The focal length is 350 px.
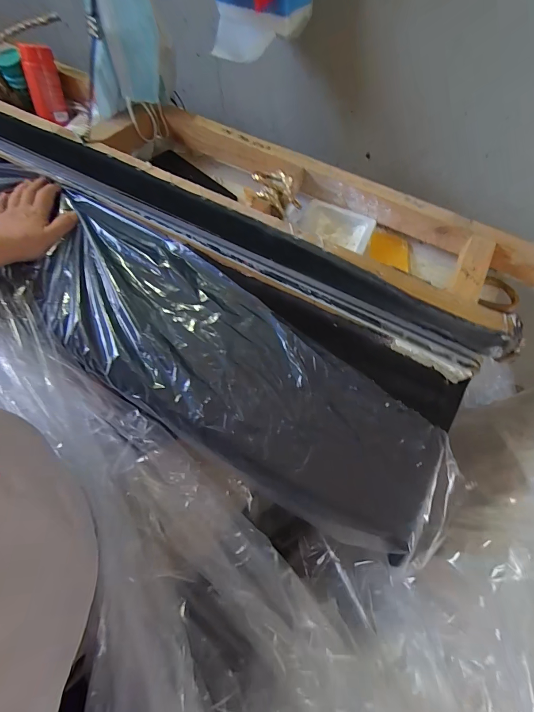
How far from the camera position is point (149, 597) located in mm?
384

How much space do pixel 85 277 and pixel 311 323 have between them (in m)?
0.330

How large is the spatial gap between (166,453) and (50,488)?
167 mm

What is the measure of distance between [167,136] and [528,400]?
75.4 cm

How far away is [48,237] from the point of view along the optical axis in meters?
0.507

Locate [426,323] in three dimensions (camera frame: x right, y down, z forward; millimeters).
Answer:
(187, -39, 406)

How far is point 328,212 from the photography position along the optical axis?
0.514m

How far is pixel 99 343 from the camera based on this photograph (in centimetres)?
45.8

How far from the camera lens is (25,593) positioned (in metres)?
0.246

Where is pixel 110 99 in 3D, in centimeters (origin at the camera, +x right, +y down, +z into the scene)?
(-23.8, -39.1, 52.8)

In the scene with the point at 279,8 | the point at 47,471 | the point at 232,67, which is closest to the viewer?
the point at 47,471

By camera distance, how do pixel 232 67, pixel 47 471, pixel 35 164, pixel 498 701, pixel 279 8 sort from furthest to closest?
1. pixel 232 67
2. pixel 35 164
3. pixel 279 8
4. pixel 498 701
5. pixel 47 471

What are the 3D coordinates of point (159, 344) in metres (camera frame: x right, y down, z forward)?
(-0.142, -0.016, 0.459)

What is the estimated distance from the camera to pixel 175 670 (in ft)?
1.189

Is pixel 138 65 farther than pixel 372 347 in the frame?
Yes

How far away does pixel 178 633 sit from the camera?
0.382 m

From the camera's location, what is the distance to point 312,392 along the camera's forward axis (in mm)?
430

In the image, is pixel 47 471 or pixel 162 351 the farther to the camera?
pixel 162 351

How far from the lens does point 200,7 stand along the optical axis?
569mm

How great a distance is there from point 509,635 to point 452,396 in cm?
27.5

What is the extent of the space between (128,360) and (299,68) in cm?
56.5

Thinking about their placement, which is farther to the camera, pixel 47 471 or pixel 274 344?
pixel 274 344

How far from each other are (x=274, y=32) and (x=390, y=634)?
85.8 centimetres
